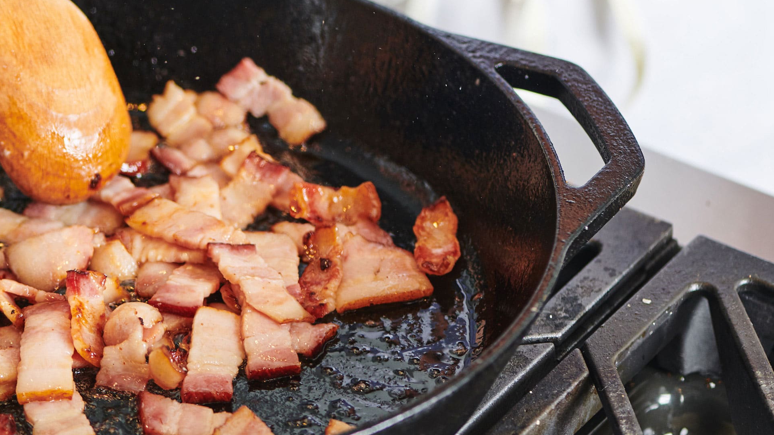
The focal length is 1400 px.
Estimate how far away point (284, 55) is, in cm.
58.9
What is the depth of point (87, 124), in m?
0.517
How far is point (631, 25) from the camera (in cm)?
63.9
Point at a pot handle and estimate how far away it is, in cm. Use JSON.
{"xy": [588, 115], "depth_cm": 47.7}
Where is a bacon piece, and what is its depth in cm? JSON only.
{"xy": [180, 224], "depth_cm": 50.8}
